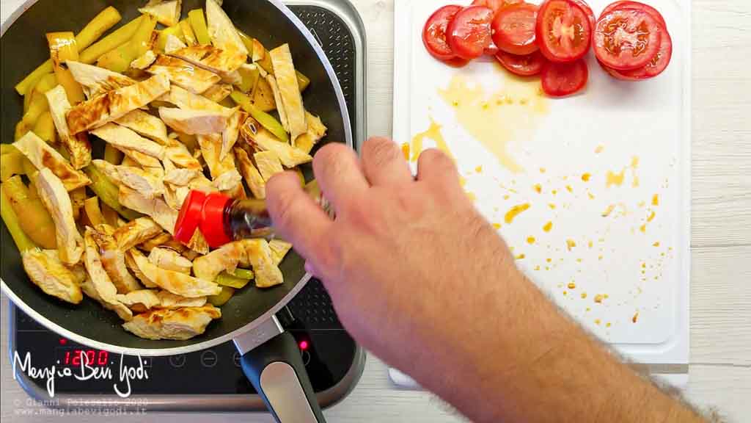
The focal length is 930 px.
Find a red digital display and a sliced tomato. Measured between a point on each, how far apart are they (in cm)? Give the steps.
Red digital display: pixel (85, 358), depth ≈ 80.7 cm
Sliced tomato: pixel (626, 38), depth ≈ 78.4 cm
Difference in the image plane ≈ 53.7 cm
Depth difference = 80.7 - 78.4 = 2.3 cm
Total distance = √(difference in the image plane² + depth difference²) = √(53.7² + 2.3²) = 53.7 cm
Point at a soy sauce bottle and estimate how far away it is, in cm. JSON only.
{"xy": [229, 217], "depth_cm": 63.2}
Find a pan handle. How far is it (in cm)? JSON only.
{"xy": [279, 373], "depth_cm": 71.9}
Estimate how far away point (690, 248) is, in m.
0.81
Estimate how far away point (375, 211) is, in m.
0.54
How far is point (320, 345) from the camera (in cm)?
80.3
